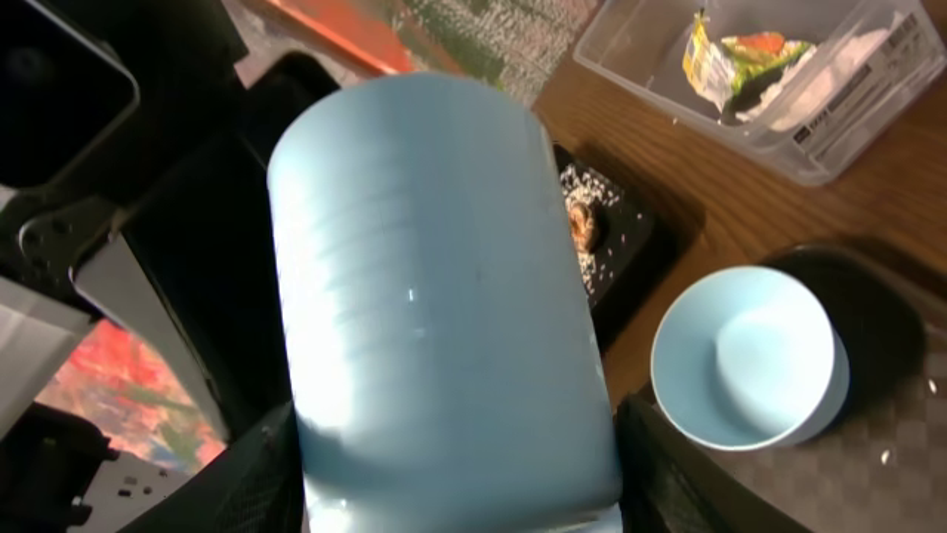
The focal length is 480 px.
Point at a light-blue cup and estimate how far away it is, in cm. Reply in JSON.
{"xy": [747, 354], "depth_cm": 33.8}
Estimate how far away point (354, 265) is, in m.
0.08
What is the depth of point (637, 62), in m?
0.56
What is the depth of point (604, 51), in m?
0.56
